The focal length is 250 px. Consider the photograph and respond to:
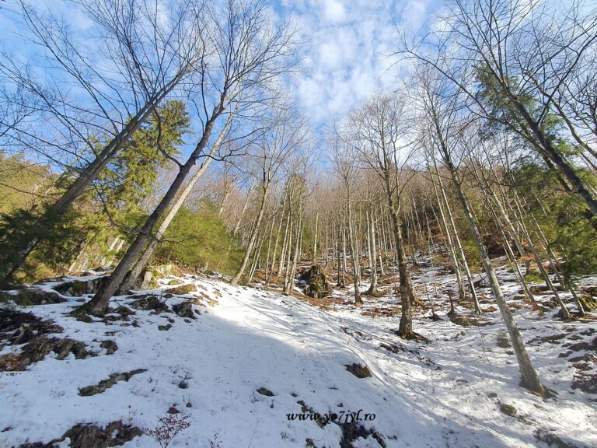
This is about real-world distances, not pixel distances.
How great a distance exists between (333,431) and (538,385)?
5032mm

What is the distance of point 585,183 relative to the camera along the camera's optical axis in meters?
5.65

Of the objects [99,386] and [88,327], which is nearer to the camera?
[99,386]

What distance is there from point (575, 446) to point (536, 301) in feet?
28.8

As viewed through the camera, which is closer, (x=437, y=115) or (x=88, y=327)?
(x=88, y=327)

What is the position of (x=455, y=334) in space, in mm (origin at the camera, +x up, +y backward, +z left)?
(-4243, -8865, -6072)

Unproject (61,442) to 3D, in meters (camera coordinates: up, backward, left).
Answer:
(-2.14, -2.70, 2.27)

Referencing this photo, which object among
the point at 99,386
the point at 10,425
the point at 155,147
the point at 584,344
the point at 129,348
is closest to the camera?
the point at 10,425

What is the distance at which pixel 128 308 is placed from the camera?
6.16 m

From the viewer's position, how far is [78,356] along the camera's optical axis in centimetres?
421

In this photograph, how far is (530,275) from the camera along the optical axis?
32.1ft

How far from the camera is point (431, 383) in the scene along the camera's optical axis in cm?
583

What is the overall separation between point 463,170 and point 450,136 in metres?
1.16

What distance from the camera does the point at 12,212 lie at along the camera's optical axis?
5010 millimetres

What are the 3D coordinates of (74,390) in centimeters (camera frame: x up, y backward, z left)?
(-209, -344, 274)

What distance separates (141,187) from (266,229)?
33.9 ft

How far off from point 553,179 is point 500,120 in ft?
8.71

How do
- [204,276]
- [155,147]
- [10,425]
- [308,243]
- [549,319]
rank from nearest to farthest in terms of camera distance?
[10,425]
[549,319]
[155,147]
[204,276]
[308,243]

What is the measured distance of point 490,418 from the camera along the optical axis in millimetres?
4511

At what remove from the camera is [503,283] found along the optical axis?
13666 mm

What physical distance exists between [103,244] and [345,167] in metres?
13.0

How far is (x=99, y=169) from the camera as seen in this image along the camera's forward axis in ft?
20.4

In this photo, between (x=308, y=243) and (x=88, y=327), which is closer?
(x=88, y=327)
